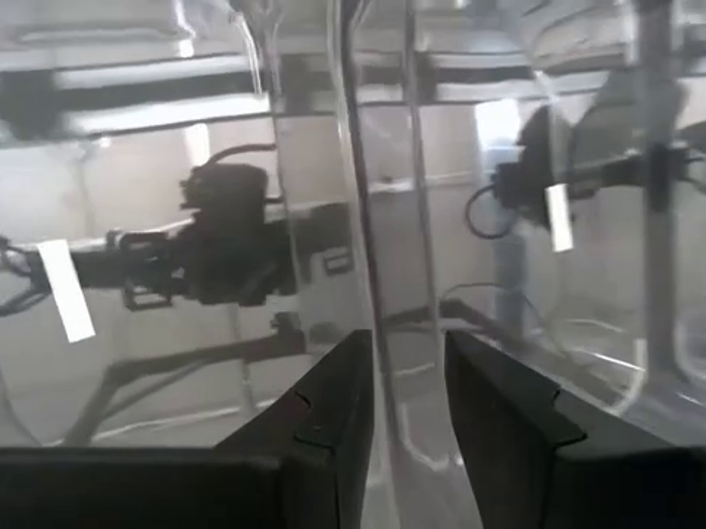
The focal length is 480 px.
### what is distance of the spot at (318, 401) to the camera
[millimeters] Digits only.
69

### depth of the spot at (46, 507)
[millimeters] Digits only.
35

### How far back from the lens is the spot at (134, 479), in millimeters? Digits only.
34

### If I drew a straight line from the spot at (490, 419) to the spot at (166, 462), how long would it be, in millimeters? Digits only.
57

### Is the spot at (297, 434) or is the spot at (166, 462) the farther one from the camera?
spot at (297, 434)

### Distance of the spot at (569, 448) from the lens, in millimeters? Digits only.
57

